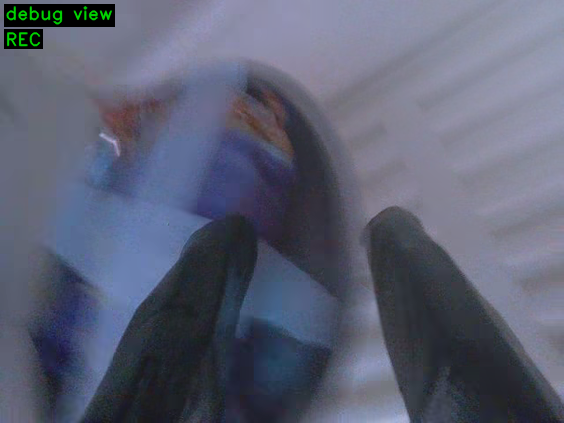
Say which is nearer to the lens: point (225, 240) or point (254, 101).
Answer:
It looks like point (225, 240) is nearer.
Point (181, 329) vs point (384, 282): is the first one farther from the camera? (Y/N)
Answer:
N
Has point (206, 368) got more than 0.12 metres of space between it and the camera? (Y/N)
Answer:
N
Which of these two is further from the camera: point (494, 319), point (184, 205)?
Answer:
Point (184, 205) is farther.
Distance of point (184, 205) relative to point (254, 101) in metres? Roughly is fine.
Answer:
Looks like 0.05 metres.
